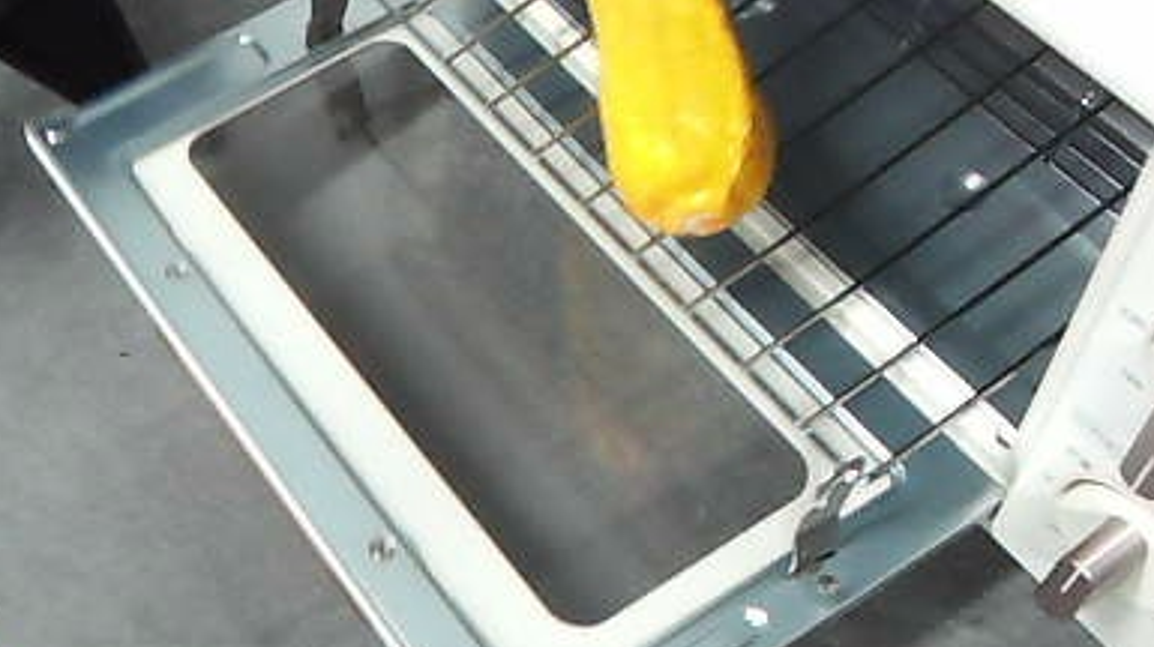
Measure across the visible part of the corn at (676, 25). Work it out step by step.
Physical size ~ 3.4 cm
Edge pixels: (599, 50), (727, 9)
Size in the image = sqrt((727 - 599)**2 + (50 - 9)**2) = 134 px
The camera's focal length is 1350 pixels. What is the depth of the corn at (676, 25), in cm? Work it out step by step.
Depth = focal length * physical size / size in the image = 1350 * 3.4 / 134 = 34.3 cm
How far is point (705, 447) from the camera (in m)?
0.434
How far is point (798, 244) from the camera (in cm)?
38.5
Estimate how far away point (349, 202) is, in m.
0.498
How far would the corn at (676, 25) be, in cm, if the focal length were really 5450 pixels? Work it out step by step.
Depth = focal length * physical size / size in the image = 5450 * 3.4 / 134 = 138.3 cm
